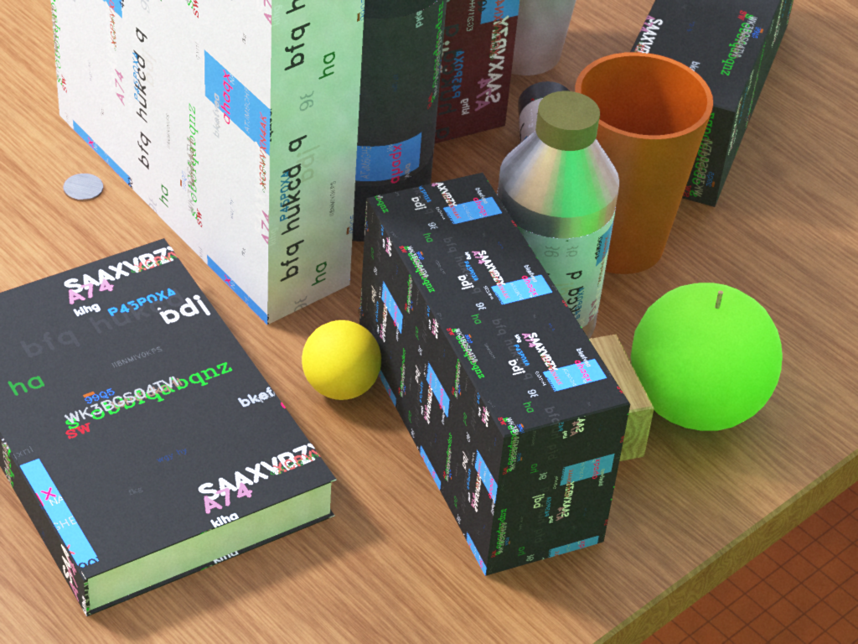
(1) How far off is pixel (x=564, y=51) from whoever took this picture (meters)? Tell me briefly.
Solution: It's about 1.267 m away.
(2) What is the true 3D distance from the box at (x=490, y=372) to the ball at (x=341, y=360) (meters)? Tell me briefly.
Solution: 0.114 m or so.
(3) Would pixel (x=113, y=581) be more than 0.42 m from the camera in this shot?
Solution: yes
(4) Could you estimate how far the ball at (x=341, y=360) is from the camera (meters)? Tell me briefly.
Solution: Maybe 1.020 m.
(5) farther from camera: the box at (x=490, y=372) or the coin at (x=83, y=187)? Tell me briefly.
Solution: The coin, I'd say.
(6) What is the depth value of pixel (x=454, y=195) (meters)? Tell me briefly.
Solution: Maybe 1.015 m.
